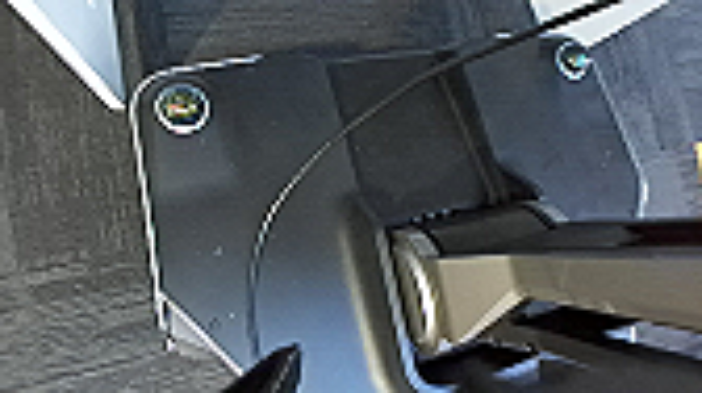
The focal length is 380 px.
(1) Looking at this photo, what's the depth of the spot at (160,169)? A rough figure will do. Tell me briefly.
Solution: 39 centimeters from the camera.
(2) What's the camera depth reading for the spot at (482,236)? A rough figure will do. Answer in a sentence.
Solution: The depth is 37 centimeters.
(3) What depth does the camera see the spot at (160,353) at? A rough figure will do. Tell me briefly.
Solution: 61 centimeters from the camera.
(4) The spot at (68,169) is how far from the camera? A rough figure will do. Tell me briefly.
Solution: 61 centimeters from the camera.
